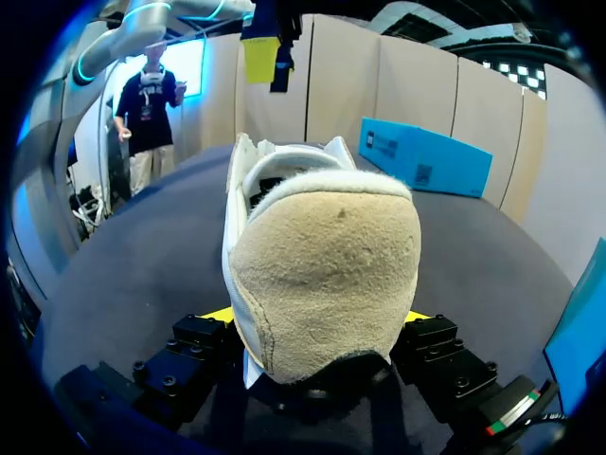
Between the surface at (428, 237) and the surface at (292, 89), which is nearer the lens?
the surface at (428, 237)
Estimate the distance from the camera to the surface at (249, 134). In centimetres, please. Roughly is fine. Write numbers in words.
one hundred sixty-six centimetres
How far back from the lens is the surface at (186, 216)? In centimetres, please. Roughly is fine. Write numbers in words.
twenty-five centimetres
With the surface at (425, 215) as zero, what's the depth of the surface at (285, 125)? In centimetres, please. Roughly is fine. Write numbers in words.
one hundred twenty-four centimetres
Estimate, in the real 3D scene, the distance from the surface at (249, 134) to the surface at (292, 89). In centimetres, please. Roughly is fine. Write numbers in words.
fifty-nine centimetres
What's the range from the camera to the surface at (187, 106)? In centimetres, please. Roughly is fine. Write numbers in words.
one hundred thirty-five centimetres
Compute the norm of the vector from the surface at (187, 106) to the surface at (425, 215). In centimetres, please. Roughly is fine. Write numbers in words.
two hundred seventeen centimetres
